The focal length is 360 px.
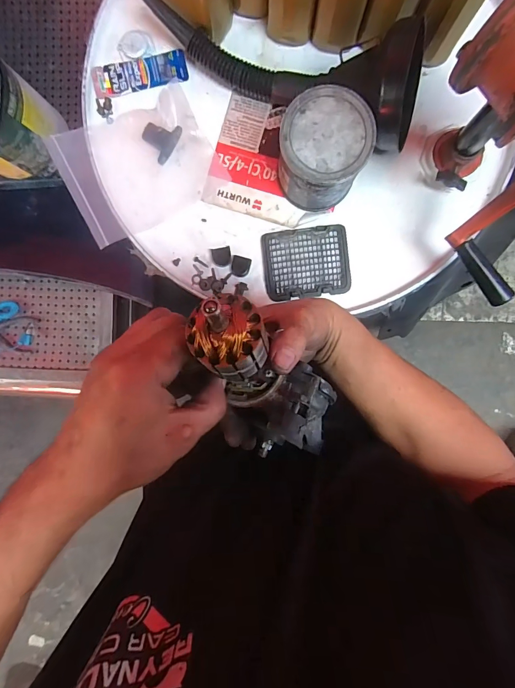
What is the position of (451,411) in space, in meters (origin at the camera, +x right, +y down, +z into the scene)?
(0.173, 0.060, 0.319)

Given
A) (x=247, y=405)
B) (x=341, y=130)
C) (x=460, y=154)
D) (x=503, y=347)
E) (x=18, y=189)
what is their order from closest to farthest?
1. (x=247, y=405)
2. (x=341, y=130)
3. (x=460, y=154)
4. (x=18, y=189)
5. (x=503, y=347)

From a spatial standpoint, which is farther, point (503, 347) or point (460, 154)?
point (503, 347)

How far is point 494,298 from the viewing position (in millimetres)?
411

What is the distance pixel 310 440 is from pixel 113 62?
0.563 m

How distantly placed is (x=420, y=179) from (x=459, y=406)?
333mm

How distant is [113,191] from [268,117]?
0.237m

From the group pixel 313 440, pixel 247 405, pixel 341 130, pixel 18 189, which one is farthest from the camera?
pixel 18 189

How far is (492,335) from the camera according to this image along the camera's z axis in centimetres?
136.9

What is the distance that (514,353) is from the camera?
1377 mm

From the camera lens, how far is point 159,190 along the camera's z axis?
0.498 m

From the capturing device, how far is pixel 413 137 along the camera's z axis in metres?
0.490

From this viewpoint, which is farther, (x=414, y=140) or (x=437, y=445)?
(x=414, y=140)

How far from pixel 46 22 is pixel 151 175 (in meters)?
0.585

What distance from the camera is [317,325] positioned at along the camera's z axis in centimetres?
29.1

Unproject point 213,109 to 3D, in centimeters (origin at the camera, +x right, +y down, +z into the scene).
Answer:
(-6.1, -32.4, 49.5)

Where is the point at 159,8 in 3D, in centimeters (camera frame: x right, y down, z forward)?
(-12.5, -42.6, 45.6)

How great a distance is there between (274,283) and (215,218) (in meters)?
0.122

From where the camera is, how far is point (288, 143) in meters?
0.401

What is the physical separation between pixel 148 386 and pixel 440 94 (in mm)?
563

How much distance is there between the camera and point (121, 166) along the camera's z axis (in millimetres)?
492

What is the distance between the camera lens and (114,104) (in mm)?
498

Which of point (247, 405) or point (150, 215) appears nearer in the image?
point (247, 405)
